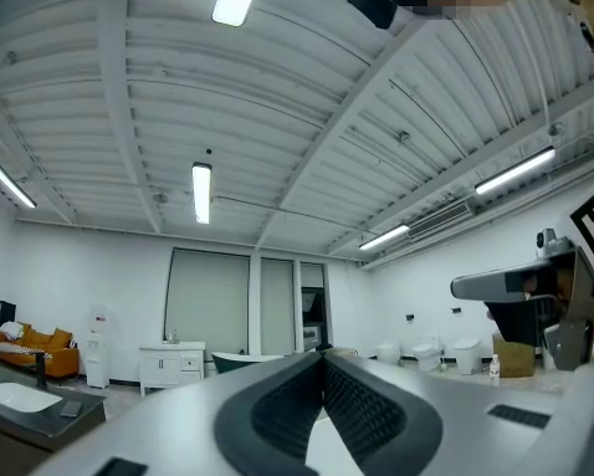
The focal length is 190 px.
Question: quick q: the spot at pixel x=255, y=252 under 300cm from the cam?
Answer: Nope

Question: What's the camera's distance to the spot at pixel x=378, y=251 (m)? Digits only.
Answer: 4.551

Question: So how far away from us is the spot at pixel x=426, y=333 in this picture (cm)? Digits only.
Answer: 304.6

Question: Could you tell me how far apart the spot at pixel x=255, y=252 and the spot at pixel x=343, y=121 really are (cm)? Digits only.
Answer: 304.5

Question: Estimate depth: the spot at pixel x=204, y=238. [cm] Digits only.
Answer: 341.1

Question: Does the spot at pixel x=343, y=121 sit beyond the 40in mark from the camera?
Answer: Yep

